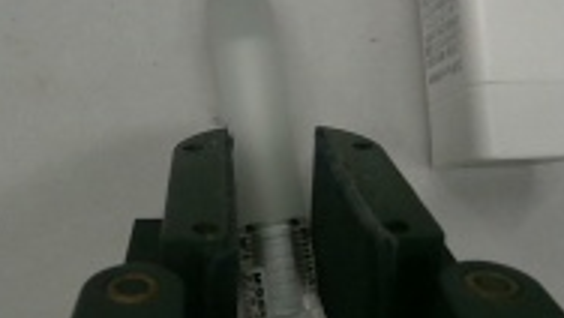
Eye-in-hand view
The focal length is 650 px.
In the actual world, pixel [94, 202] is how far from pixel [418, 154] in centimetres? Roughly is fine. -> It's about 6 centimeters.
In three-dimensional space, how far apart are pixel [37, 292] and pixel [109, 190] in centimetres? Roughly is fine. -> approx 2 centimeters
Tell me the distance between pixel [28, 238] and pixel [118, 10]. Measure in centimetres. Roughly is fine. -> It's about 4 centimeters.
